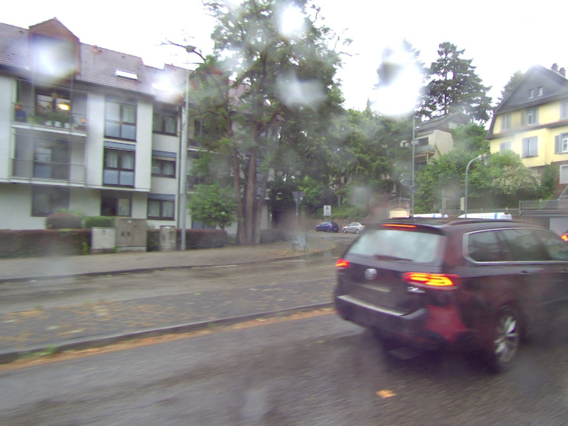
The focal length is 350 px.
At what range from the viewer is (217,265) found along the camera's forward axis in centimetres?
1783

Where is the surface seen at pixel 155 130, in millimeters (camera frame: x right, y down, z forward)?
(-8308, -5138, 23142)

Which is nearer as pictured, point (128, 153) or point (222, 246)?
point (222, 246)

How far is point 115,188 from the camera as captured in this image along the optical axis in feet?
72.2

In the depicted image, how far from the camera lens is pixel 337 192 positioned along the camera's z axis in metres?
58.8

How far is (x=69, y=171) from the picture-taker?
68.3 ft

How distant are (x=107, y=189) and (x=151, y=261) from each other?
1302cm

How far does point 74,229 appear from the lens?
533 inches

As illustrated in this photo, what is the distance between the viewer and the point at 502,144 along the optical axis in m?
40.4

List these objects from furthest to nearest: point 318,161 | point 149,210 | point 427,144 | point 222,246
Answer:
point 427,144
point 318,161
point 149,210
point 222,246

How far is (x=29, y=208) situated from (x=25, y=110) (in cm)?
517

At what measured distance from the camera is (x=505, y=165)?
34.0m

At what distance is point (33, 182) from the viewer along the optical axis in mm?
20005

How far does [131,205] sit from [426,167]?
3146 centimetres

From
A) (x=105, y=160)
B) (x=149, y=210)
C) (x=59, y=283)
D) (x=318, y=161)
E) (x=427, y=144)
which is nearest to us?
(x=59, y=283)

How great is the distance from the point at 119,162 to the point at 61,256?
36.8ft

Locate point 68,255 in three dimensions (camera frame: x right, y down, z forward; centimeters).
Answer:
(-704, 133, 1179)

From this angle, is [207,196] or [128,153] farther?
[128,153]

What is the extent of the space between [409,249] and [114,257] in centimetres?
1068

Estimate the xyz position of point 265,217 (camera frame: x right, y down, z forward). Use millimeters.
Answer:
(-1393, 323, 27031)

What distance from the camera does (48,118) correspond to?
1917 centimetres

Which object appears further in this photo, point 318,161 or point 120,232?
point 318,161

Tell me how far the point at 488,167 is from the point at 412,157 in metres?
16.9
